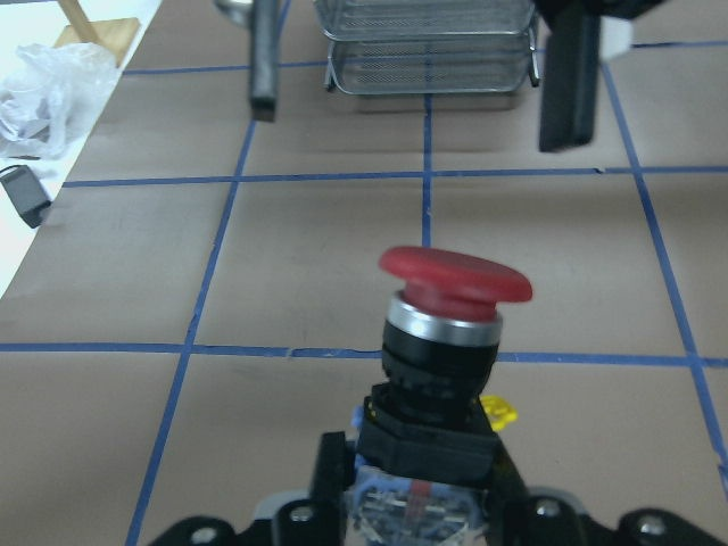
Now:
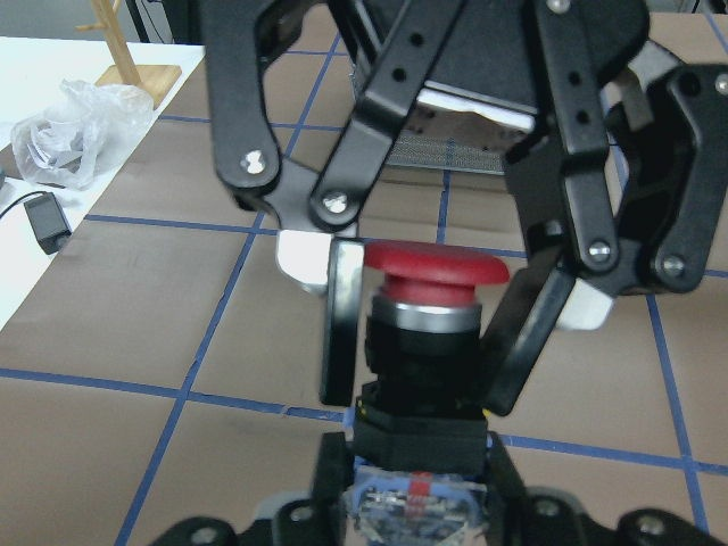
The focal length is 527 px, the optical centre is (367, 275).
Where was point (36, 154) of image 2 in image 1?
[4, 127]
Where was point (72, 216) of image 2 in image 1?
[50, 186]
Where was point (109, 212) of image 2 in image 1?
[87, 177]
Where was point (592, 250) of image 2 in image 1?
moved
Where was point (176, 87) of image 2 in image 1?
[137, 40]
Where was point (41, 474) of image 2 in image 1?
[57, 440]
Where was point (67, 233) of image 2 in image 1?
[48, 204]
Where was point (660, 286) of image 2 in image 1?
moved
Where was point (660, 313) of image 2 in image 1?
[656, 213]
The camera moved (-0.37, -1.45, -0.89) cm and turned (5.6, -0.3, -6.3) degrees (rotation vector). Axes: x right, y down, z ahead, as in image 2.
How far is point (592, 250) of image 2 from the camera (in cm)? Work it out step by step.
In image 1: it moved, so can't triangulate
Depth ≈ 13.4 cm
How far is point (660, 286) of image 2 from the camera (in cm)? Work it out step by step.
In image 1: it moved, so can't triangulate
Depth ≈ 13.9 cm
